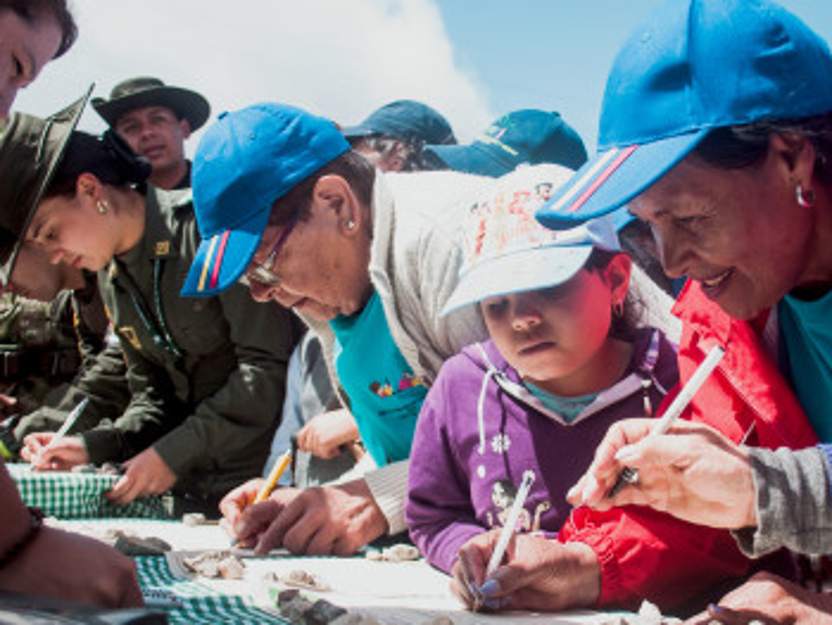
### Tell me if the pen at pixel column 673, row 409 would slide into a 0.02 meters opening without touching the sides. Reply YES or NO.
YES

